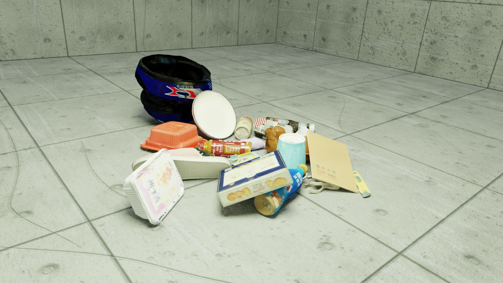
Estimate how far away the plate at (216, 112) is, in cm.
133.6
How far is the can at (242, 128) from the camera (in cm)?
136.0
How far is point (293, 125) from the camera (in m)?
1.408
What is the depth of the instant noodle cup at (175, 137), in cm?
121.9
